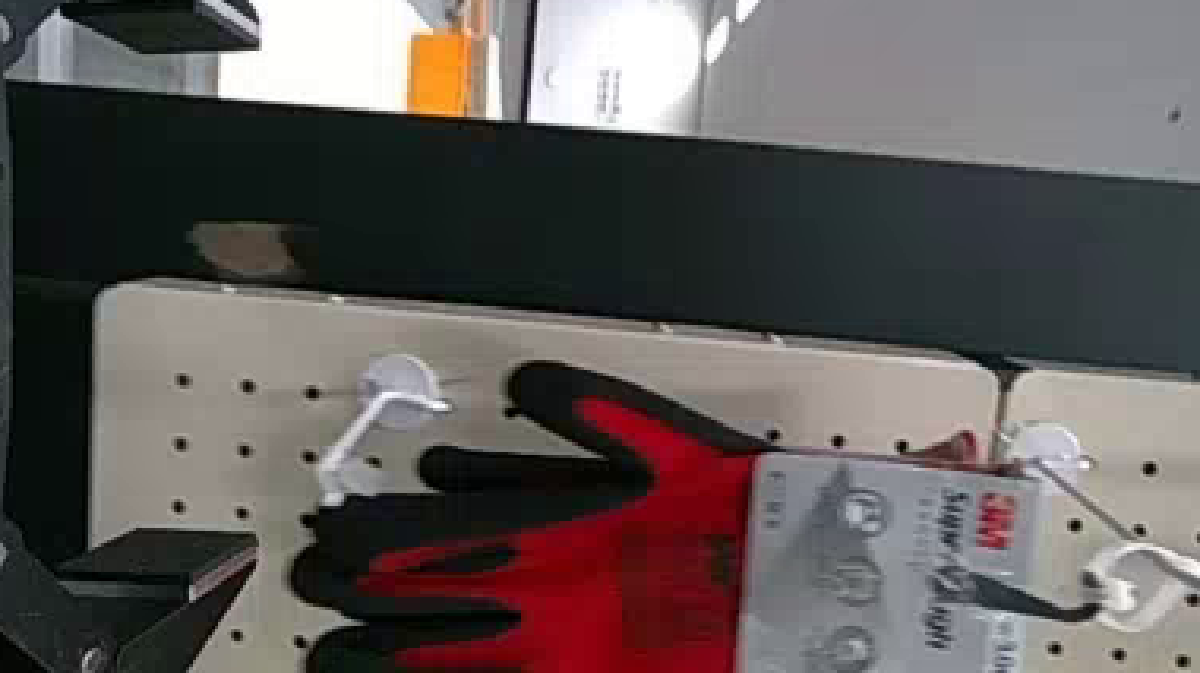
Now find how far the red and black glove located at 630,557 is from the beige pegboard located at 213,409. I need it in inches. 7.9
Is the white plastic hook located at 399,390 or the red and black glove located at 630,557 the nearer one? red and black glove
